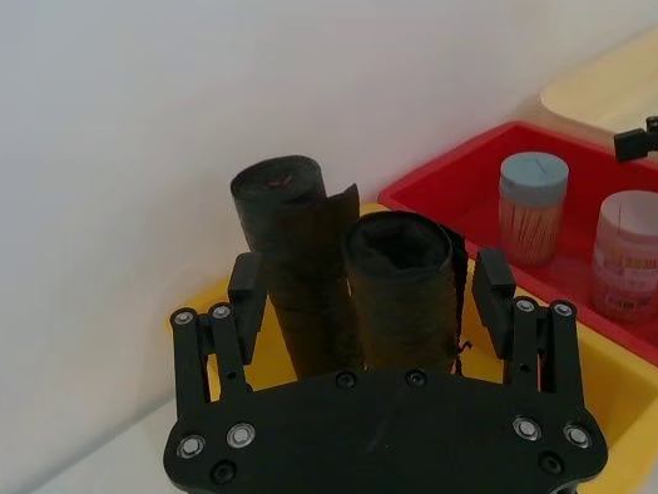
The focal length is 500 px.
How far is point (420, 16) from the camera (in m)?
0.379
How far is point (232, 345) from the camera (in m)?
0.145
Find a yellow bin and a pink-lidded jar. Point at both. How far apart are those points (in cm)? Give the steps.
Yellow bin: pixel (636, 401), depth ≈ 24.4 cm
Pink-lidded jar: pixel (638, 237), depth ≈ 29.9 cm
Difference in the image plane ≈ 8.6 cm
Depth difference = 29.9 - 24.4 = 5.5 cm
Total distance = sqrt(difference in the image plane^2 + depth difference^2) = sqrt(8.6^2 + 5.5^2) = 10.2 cm
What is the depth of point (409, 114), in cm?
40.3
